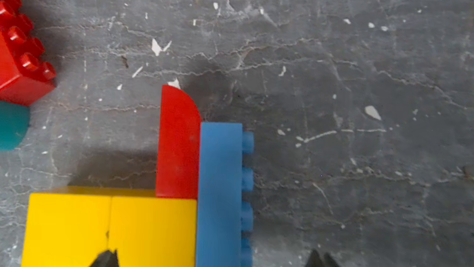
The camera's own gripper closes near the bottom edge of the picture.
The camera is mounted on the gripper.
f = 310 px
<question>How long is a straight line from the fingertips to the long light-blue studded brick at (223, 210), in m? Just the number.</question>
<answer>0.032</answer>
